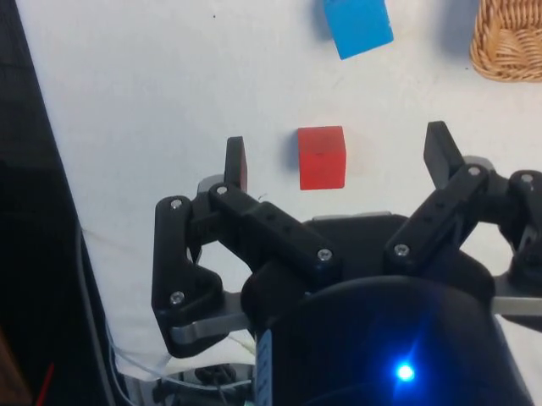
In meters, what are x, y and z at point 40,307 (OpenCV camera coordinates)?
(-0.572, 0.235, 1.278)

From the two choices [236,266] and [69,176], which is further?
[236,266]

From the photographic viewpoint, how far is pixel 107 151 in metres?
0.597

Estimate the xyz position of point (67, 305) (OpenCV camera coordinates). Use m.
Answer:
(-0.505, 0.231, 1.277)

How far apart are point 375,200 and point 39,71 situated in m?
0.403

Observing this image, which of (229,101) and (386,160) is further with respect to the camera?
(386,160)

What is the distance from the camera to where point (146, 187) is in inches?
24.81

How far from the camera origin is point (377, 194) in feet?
2.073

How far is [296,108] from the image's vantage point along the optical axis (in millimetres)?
554

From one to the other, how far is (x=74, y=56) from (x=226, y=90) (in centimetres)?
15.4

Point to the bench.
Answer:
(170, 101)

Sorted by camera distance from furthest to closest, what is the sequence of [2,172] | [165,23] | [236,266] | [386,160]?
[2,172], [236,266], [386,160], [165,23]

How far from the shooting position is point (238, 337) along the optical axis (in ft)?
2.724

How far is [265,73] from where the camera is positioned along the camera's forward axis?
528mm

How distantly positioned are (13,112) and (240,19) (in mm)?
1433

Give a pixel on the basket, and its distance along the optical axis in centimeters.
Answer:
[510, 43], 45.6 centimeters

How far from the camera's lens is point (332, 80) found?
0.532 m

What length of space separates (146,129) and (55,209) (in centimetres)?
115.1

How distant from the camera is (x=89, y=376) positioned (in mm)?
1121
